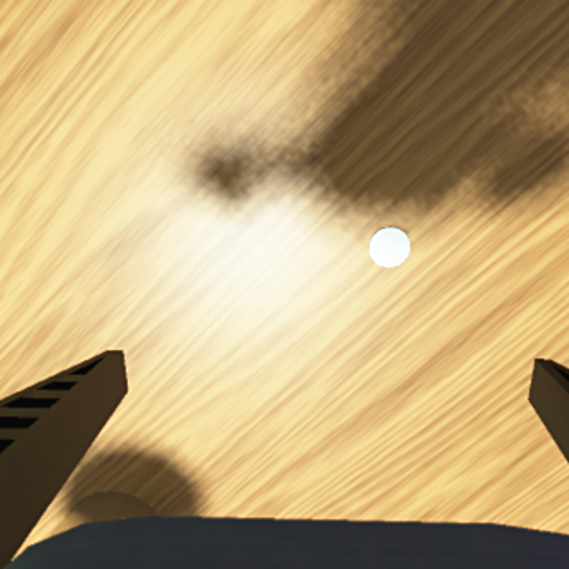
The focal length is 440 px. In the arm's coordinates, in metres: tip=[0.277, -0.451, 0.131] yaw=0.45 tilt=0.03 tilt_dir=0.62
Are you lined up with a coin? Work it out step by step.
Coin: at (389, 246)
Where the gripper would land: (323, 258)
Error right in the image ≈ 0.033 m
Error up in the image ≈ 0.008 m
Image right, in the arm's axes = (cos(yaw), sin(yaw)) = (cos(0.45), sin(0.45)) = (0.900, 0.435)
Image up, in the arm's axes = (-sin(yaw), cos(yaw)) = (-0.435, 0.900)
Move = error right · image right + error up · image up = 0.033 · (0.900, 0.435) + 0.008 · (-0.435, 0.900) = (0.026, 0.022) m
Target = tip + move = (0.277, -0.451) + (0.026, 0.022) = (0.303, -0.429) m
Length of the move = √(0.026² + 0.022²) = 0.034 m
Lined up (within 0.02 m)? 0.034 ≥ 0.02, so no
